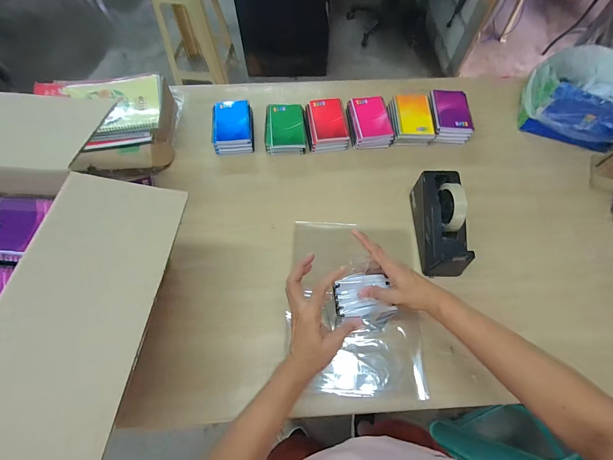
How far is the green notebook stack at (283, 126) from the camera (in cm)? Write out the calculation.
Opposite edges: (286, 104), (286, 152)
Physical size ≈ 12.3 cm
Apparent size = 152 - 104 = 48 px
Focal length ≈ 290 px
Distance from the camera = focal length * physical size / apparent size = 290 * 12.3 / 48 = 74.3 cm
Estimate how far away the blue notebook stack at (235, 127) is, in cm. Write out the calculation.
Opposite edges: (232, 101), (232, 154)
Physical size ≈ 13.5 cm
Apparent size = 154 - 101 = 53 px
Distance from the camera = focal length * physical size / apparent size = 290 * 13.5 / 53 = 73.9 cm
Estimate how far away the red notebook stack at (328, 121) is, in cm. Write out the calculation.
Opposite edges: (329, 98), (329, 151)
Physical size ≈ 13.4 cm
Apparent size = 151 - 98 = 53 px
Distance from the camera = focal length * physical size / apparent size = 290 * 13.4 / 53 = 73.3 cm
